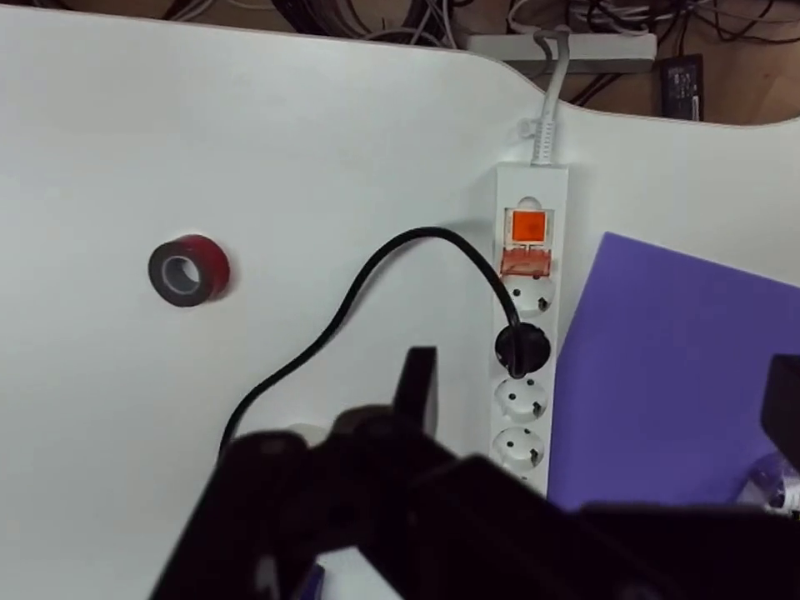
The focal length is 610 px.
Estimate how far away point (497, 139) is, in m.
0.43
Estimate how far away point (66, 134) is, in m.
0.46
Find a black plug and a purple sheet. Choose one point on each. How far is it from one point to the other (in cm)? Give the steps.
Black plug: pixel (537, 342), depth ≈ 42.5 cm
Purple sheet: pixel (684, 322), depth ≈ 46.2 cm
Offset across the image ≈ 11.5 cm
Depth offset = 46.2 − 42.5 = 3.7 cm
Total distance = √(offset across the image² + depth offset²) = √(11.5² + 3.7²) = 12.1 cm
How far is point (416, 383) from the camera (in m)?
0.14
